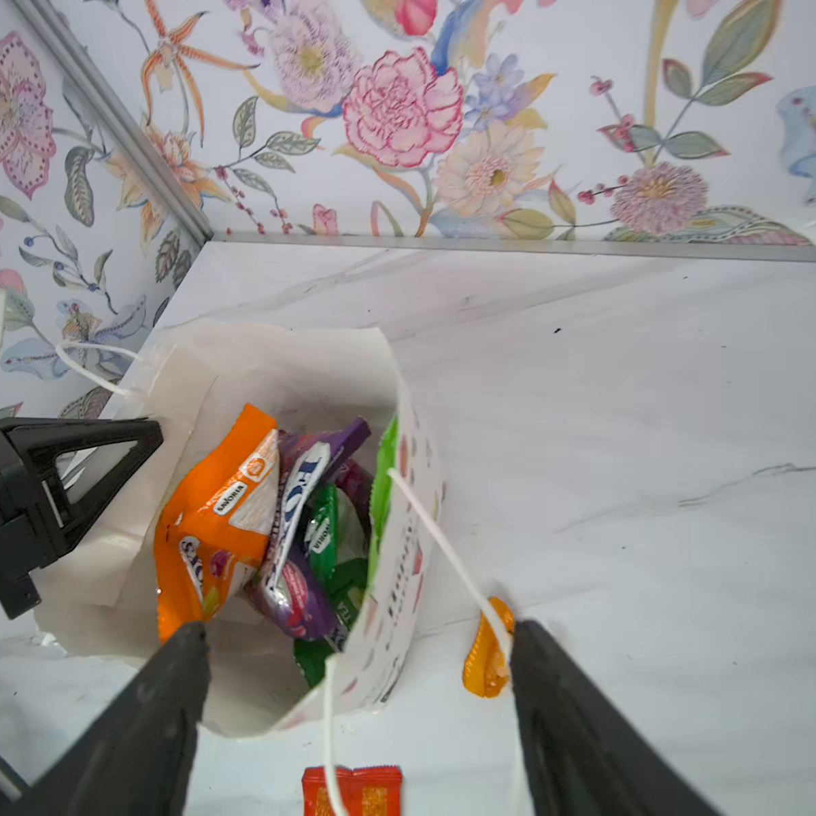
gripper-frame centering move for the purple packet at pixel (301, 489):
0.029 metres to the left, 0.083 metres down
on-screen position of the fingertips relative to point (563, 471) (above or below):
below
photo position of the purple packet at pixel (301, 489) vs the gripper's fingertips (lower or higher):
higher
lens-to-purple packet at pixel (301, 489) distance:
0.266 metres
